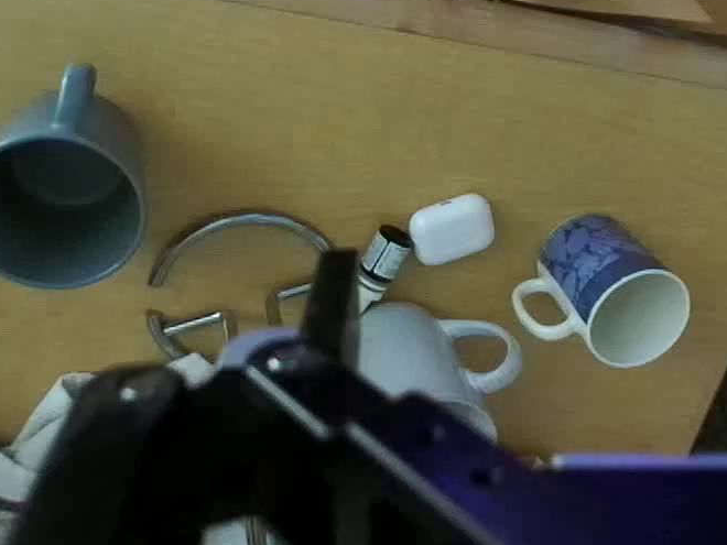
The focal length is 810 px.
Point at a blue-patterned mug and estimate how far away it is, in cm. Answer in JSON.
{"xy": [597, 280], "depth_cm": 54.6}
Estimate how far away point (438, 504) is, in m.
0.08
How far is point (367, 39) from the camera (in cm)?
51.0
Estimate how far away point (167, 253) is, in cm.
52.9
